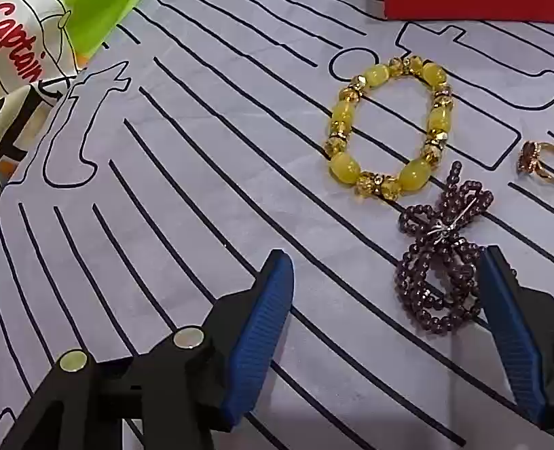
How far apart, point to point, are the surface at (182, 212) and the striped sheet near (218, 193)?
Approx. 18 mm
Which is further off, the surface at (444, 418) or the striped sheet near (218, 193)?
The striped sheet near (218, 193)
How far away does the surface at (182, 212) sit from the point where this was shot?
Approx. 175 mm
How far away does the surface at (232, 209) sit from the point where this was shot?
Approx. 171 mm
